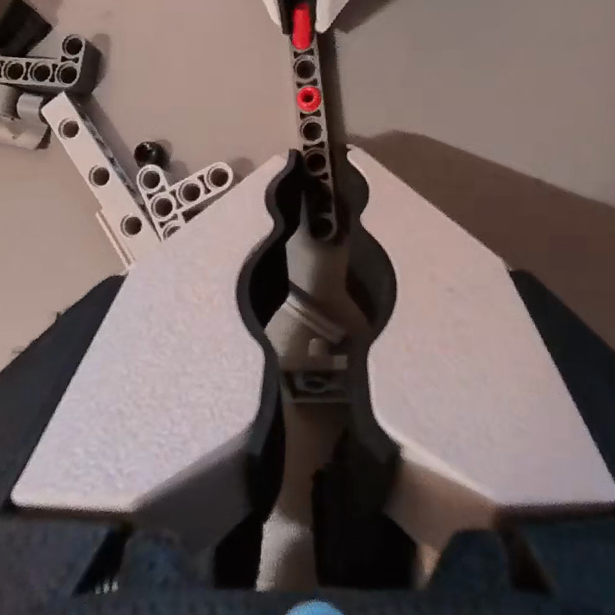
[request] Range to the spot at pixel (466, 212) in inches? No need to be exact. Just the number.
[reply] 6
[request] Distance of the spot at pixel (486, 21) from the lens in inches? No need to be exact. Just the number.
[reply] 6
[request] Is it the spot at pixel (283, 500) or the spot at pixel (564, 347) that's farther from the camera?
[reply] spot at pixel (283, 500)
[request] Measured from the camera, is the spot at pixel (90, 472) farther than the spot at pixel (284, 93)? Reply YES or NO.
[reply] NO.
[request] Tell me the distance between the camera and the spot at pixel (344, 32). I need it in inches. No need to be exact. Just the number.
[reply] 6
